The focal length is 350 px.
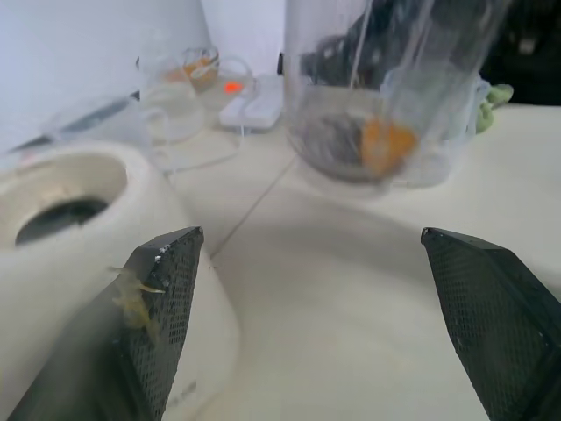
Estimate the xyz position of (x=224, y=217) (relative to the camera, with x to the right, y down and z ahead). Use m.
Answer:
(-0.060, 0.004, 0.381)

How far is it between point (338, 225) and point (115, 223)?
0.243 metres

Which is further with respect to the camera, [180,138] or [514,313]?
[180,138]

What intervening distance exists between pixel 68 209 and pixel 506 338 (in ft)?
0.686

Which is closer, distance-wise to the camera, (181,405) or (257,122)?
(181,405)

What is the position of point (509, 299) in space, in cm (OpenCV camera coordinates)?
(4.4, 1.6, 6.5)

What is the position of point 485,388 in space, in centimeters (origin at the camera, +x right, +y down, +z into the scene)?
(4.3, 3.7, 7.2)

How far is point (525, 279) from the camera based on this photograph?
6.6 centimetres

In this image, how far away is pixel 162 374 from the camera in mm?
68

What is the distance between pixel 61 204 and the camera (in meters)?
0.196

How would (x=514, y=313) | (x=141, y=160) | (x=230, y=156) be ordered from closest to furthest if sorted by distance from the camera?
(x=514, y=313) → (x=141, y=160) → (x=230, y=156)

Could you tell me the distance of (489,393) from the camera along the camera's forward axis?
2.78 inches

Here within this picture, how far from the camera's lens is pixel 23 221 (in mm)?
186

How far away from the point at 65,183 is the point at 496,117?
56.9 cm

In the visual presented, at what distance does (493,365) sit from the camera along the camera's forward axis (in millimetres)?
69

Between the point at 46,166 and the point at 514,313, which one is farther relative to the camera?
the point at 46,166

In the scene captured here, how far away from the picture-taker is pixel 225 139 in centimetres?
52.0

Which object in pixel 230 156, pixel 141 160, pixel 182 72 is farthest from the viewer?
pixel 182 72

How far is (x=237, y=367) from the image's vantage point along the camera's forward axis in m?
0.244

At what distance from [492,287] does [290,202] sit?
12.82 inches

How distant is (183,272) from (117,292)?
2.4cm

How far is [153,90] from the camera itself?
0.501 m

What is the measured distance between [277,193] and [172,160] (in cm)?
17.5
